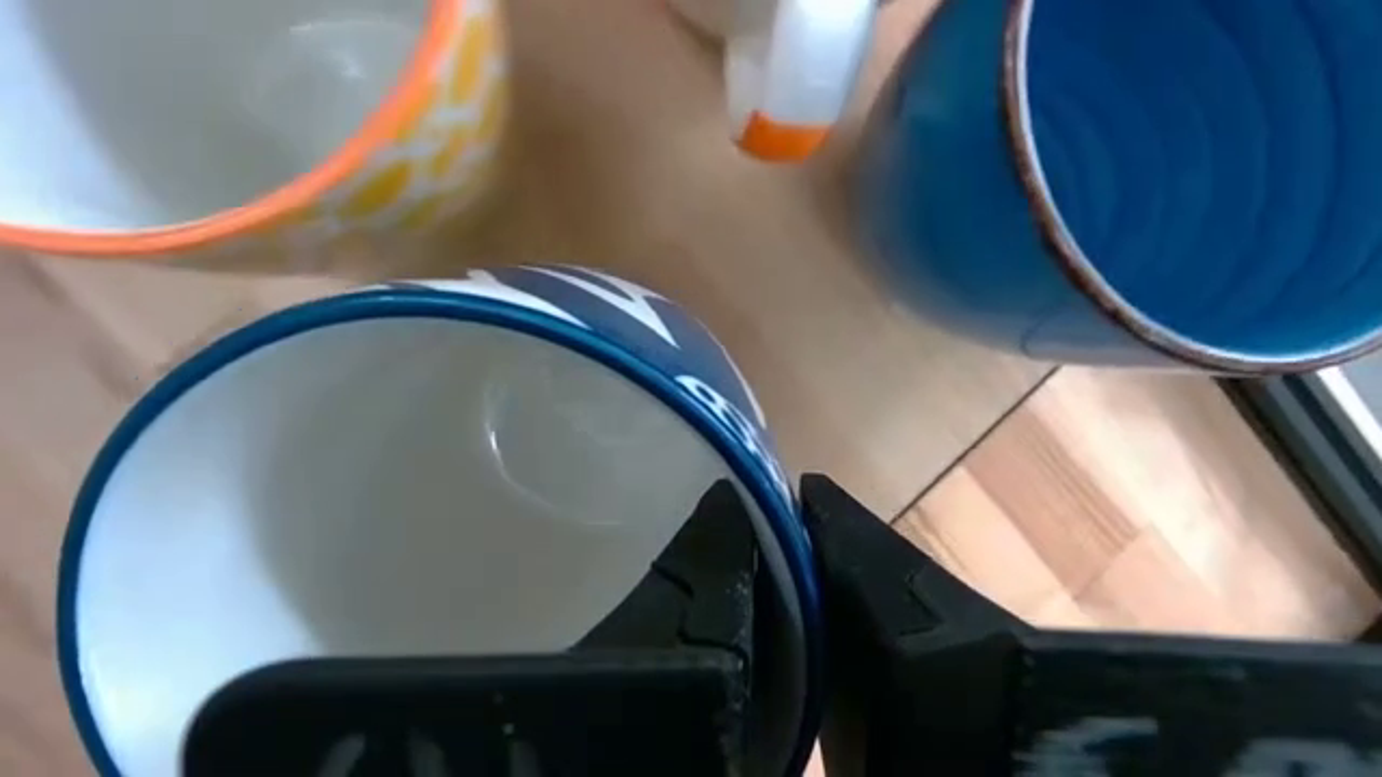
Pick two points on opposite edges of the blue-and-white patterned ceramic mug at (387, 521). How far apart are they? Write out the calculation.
True size ~ 8.6 cm
Edge pixels: (71, 524), (796, 519)
Size in the image = sqrt((796 - 71)**2 + (524 - 519)**2) = 725 px
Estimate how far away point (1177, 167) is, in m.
0.16
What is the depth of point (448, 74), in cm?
9.2
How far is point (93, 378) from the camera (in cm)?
21.7
